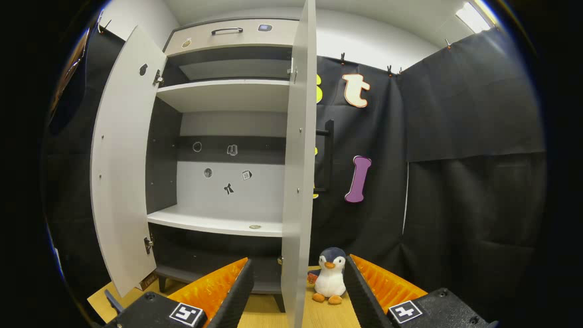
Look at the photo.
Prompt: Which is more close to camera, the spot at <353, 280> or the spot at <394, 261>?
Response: The spot at <353, 280>.

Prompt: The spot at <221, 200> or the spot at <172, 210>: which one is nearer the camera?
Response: The spot at <172, 210>.

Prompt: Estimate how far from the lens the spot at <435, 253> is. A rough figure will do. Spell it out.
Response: Twenty-eight inches.

